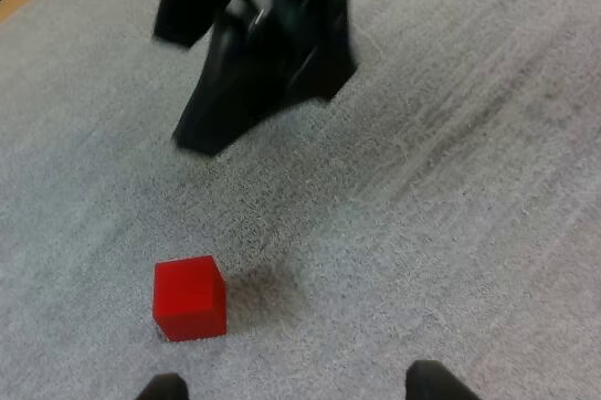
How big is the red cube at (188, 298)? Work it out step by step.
Actual span ~ 5.0 cm
Endpoints: (183, 260), (194, 338)
Apparent span = sqrt((194 - 183)**2 + (338 - 260)**2) = 79 px
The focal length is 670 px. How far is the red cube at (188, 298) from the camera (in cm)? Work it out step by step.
Depth = focal length * actual span / apparent span = 670 * 5.0 / 79 = 42.4 cm
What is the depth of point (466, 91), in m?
0.509
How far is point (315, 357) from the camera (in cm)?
41.1
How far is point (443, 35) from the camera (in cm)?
54.5
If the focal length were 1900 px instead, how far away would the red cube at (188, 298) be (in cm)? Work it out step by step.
Depth = focal length * actual span / apparent span = 1900 * 5.0 / 79 = 120.3 cm
